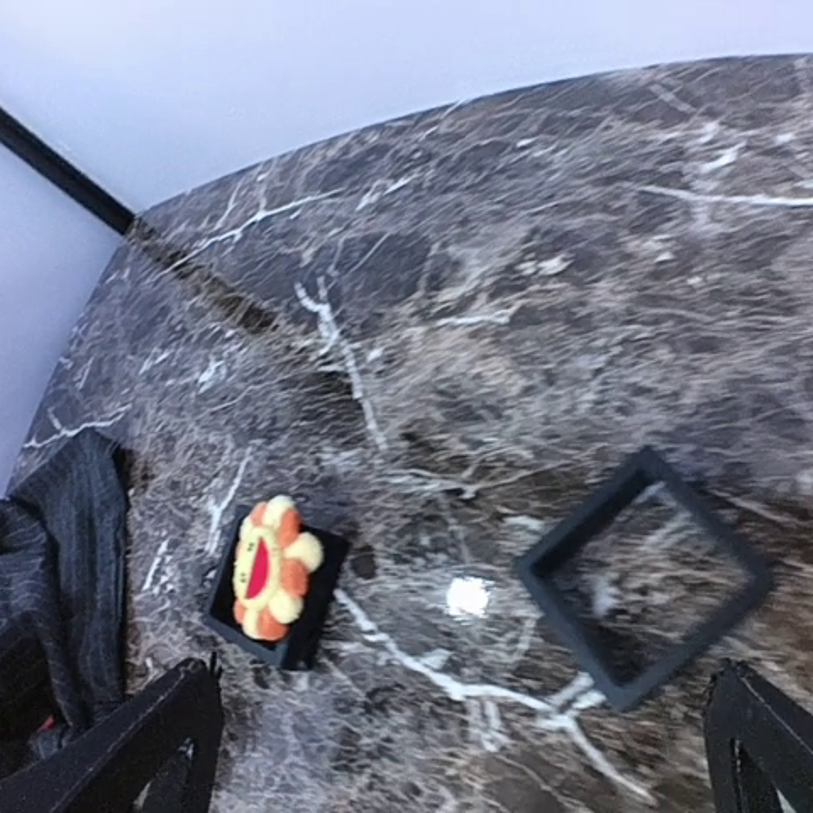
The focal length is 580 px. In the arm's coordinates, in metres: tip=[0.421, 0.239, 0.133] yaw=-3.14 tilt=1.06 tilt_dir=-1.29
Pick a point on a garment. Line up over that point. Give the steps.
Garment: pixel (29, 676)
Where the gripper would land: (603, 707)
Offset right in the picture ≈ -0.362 m
Offset up in the picture ≈ -0.010 m (measured in the arm's xy plane; from this camera angle, the point appears above the landing spot)
Picture right, in the arm's axes = (cos(yaw), sin(yaw)) = (cos(-3.14), sin(-3.14)) = (-1.000, -0.002)
Picture up, in the arm's axes = (-sin(yaw), cos(yaw)) = (0.002, -1.000)
Move = offset right * picture right + offset up * picture up = -0.362 * (-1.000, -0.002) + (-0.010) * (0.002, -1.000) = (0.362, 0.011) m
Goal = tip + move = (0.421, 0.239) + (0.362, 0.011) = (0.783, 0.250) m
Length of the move = sqrt(0.362^2 + 0.011^2) = 0.362 m
Lined up already (within 0.02 m)? 0.362 >= 0.02, so no
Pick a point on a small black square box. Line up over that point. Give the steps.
Small black square box: pixel (646, 470)
Where the gripper would land: (603, 707)
Offset right in the picture ≈ 0.023 m
Offset up in the picture ≈ 0.081 m
Picture right, in the arm's axes = (cos(yaw), sin(yaw)) = (cos(-3.14), sin(-3.14)) = (-1.000, -0.002)
Picture up, in the arm's axes = (-sin(yaw), cos(yaw)) = (0.002, -1.000)
Move = offset right * picture right + offset up * picture up = 0.023 * (-1.000, -0.002) + 0.081 * (0.002, -1.000) = (-0.023, -0.081) m
Goal = tip + move = (0.421, 0.239) + (-0.023, -0.081) = (0.398, 0.158) m
Length of the move = sqrt((-0.023)^2 + (-0.081)^2) = 0.084 m
Lined up already (within 0.02 m)? 0.084 >= 0.02, so no
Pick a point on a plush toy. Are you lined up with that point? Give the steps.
Plush toy: pixel (278, 558)
Where the gripper would land: (603, 707)
Offset right in the picture ≈ -0.135 m
Offset up in the picture ≈ 0.065 m
Picture right, in the arm's axes = (cos(yaw), sin(yaw)) = (cos(-3.14), sin(-3.14)) = (-1.000, -0.002)
Picture up, in the arm's axes = (-sin(yaw), cos(yaw)) = (0.002, -1.000)
Move = offset right * picture right + offset up * picture up = -0.135 * (-1.000, -0.002) + 0.065 * (0.002, -1.000) = (0.135, -0.065) m
Goal = tip + move = (0.421, 0.239) + (0.135, -0.065) = (0.556, 0.174) m
Length of the move = sqrt(0.135^2 + (-0.065)^2) = 0.150 m
Lined up (within 0.02 m)? 0.150 >= 0.02, so no
